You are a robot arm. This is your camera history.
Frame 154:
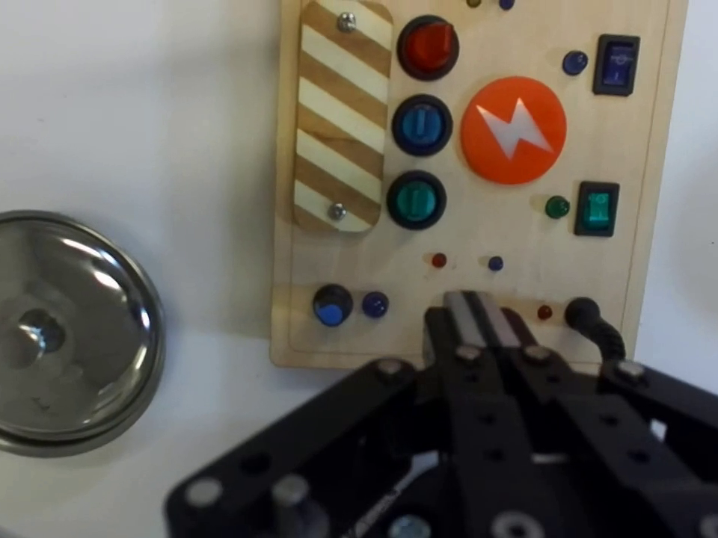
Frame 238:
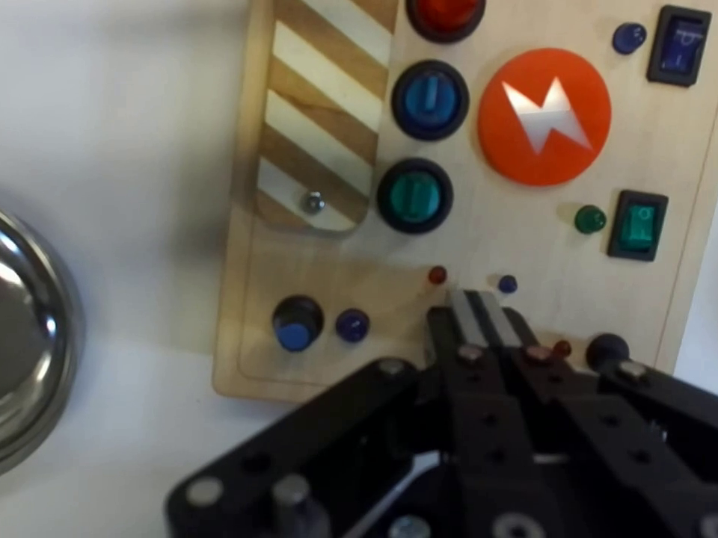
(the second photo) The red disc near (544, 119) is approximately 39 mm in width.
